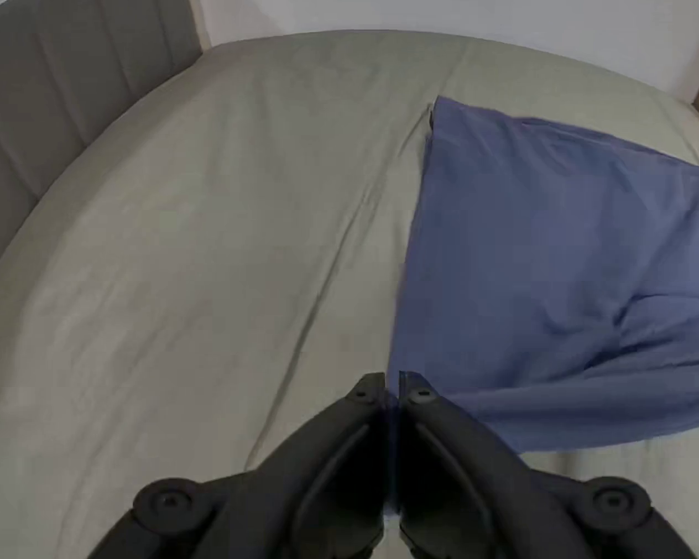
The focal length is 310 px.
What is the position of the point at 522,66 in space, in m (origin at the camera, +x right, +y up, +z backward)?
(0.327, 0.411, -0.449)

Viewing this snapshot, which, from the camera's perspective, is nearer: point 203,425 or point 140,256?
point 203,425

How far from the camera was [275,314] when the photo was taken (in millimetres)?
218

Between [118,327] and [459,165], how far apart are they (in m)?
0.342

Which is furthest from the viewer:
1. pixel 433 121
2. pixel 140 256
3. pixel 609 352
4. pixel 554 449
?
pixel 433 121

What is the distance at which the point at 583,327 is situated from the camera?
0.591 ft

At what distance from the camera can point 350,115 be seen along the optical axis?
13.89 inches

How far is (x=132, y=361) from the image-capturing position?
0.207 meters

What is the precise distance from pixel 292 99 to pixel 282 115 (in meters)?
0.048

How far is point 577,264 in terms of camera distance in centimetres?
20.7

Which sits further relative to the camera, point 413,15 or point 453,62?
point 413,15

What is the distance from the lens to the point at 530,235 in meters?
0.226

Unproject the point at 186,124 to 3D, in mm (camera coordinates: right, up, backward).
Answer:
(-254, 223, -398)

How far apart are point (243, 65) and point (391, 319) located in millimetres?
611

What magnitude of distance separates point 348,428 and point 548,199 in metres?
0.268

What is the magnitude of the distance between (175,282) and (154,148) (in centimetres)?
26.2

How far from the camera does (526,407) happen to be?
14.8 centimetres

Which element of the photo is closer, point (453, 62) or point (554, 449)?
point (554, 449)

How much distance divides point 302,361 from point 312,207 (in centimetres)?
13.6

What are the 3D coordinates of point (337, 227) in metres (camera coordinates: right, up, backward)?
(-0.010, 0.042, -0.254)

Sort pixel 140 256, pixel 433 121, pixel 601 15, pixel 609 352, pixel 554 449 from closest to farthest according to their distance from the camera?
pixel 554 449 → pixel 609 352 → pixel 140 256 → pixel 433 121 → pixel 601 15

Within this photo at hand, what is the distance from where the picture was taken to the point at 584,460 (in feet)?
0.452

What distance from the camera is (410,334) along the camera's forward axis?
199 mm
